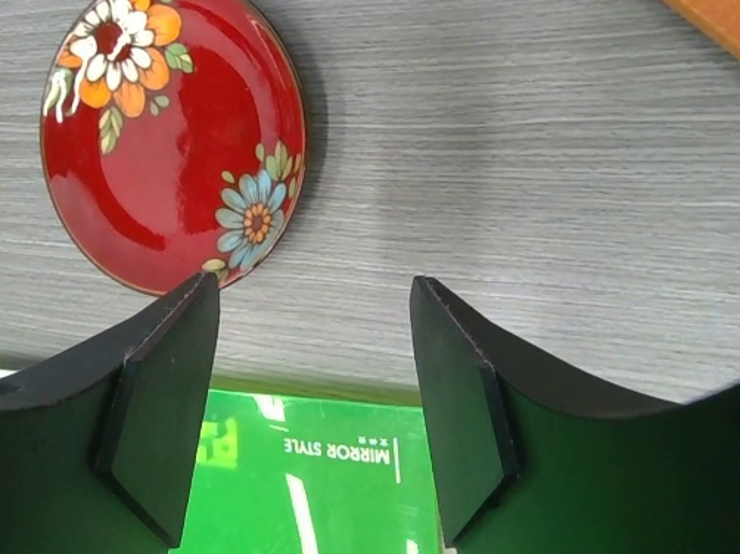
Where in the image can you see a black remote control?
I can't tell, because I don't see any black remote control.

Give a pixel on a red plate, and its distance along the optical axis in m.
[173, 130], 0.281 meters

